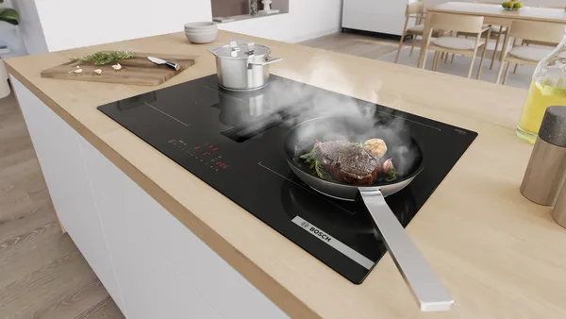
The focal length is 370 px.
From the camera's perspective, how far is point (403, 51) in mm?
5375

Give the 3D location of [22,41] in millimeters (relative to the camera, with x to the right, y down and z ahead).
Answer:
(-2465, -1110, 3473)

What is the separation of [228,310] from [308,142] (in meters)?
0.35

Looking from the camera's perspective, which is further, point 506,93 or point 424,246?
point 506,93

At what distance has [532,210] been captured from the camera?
2.00 ft

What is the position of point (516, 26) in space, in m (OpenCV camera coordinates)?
(1.91, -1.09, 3.01)

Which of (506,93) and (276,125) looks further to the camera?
(506,93)

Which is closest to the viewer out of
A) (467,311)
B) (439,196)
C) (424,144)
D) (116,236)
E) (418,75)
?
(467,311)

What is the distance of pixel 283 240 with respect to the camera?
549 millimetres

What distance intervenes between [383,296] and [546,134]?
384 millimetres

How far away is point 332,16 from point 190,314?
6.24 meters

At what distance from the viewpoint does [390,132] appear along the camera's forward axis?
0.80m

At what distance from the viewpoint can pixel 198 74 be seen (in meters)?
1.29

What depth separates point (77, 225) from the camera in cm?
145

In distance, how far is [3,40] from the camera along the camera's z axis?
388 cm

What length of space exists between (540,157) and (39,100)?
54.2 inches

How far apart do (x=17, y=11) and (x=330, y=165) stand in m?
3.78

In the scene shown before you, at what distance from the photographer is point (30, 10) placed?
2.95 metres

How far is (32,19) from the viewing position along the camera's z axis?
2.99 metres

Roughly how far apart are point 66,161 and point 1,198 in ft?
4.05

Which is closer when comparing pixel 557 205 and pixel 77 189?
pixel 557 205

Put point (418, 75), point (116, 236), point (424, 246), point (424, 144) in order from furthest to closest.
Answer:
point (418, 75)
point (116, 236)
point (424, 144)
point (424, 246)

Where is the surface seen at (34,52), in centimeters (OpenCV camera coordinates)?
(-221, -95, 327)
